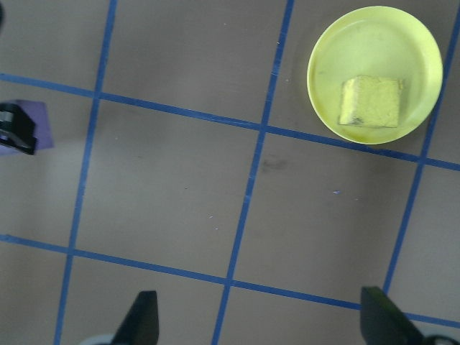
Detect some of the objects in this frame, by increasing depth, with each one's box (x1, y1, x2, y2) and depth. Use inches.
- yellow sponge: [339, 75, 402, 127]; 16.3 in
- purple block: [0, 100, 54, 155]; 17.7 in
- yellow plate: [307, 6, 443, 144]; 18.3 in

